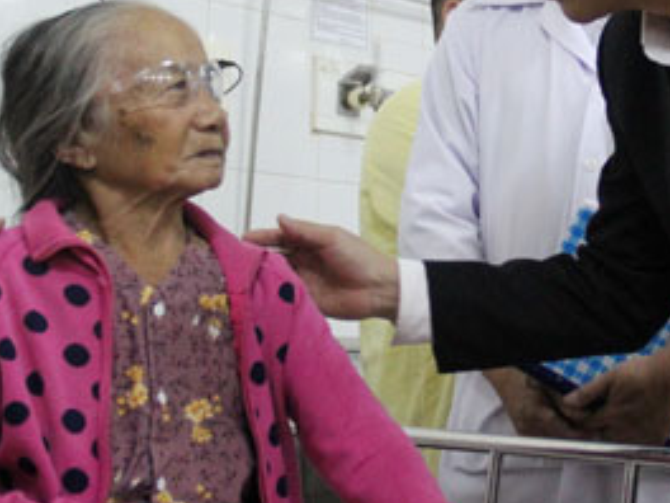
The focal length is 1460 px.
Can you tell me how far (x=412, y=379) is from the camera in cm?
282

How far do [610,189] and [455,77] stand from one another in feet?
1.75

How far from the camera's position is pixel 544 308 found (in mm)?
2049

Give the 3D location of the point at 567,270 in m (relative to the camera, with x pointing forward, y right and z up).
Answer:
(2.08, 0.33, -0.03)

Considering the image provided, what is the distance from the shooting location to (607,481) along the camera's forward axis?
231 centimetres

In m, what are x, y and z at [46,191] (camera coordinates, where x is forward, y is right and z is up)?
(1.94, -0.37, 0.08)

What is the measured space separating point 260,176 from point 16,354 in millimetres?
2377

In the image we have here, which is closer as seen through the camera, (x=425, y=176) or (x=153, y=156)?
(x=153, y=156)

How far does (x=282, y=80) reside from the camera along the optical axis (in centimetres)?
410

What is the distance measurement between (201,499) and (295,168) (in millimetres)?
2459

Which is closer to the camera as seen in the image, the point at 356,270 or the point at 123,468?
the point at 123,468

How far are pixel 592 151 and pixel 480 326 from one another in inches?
20.3

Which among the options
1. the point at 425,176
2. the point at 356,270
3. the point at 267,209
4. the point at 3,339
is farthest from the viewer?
the point at 267,209

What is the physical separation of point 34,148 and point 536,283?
72 cm

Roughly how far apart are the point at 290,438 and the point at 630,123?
596 millimetres

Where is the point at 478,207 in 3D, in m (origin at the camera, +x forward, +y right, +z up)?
(2.49, 0.25, 0.08)

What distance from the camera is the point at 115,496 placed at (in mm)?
1690

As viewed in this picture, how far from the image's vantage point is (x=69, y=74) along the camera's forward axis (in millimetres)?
1894

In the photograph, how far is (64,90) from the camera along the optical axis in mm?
1895

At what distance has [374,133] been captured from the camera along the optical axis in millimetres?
2948

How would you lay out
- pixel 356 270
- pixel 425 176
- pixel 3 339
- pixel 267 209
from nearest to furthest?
pixel 3 339, pixel 356 270, pixel 425 176, pixel 267 209

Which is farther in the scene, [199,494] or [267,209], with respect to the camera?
[267,209]

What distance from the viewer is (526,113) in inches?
96.2
